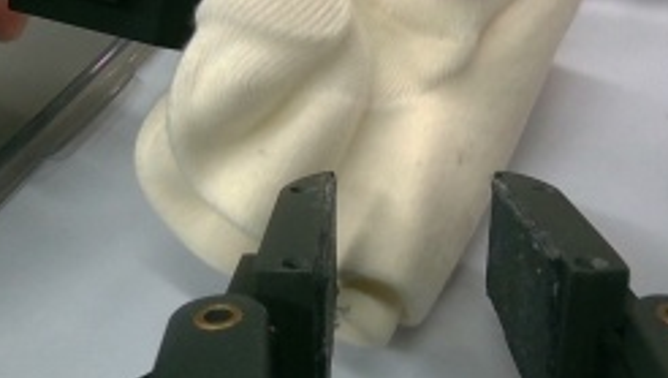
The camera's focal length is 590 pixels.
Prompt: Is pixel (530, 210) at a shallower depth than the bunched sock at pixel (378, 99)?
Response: yes

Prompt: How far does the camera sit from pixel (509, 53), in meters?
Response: 0.106 m

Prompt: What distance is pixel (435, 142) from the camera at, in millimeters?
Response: 113 mm

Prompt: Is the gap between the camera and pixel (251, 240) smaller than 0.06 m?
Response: no

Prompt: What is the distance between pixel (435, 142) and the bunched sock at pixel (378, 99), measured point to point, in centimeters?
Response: 1.4 cm

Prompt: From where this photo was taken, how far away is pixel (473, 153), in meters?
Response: 0.107 m

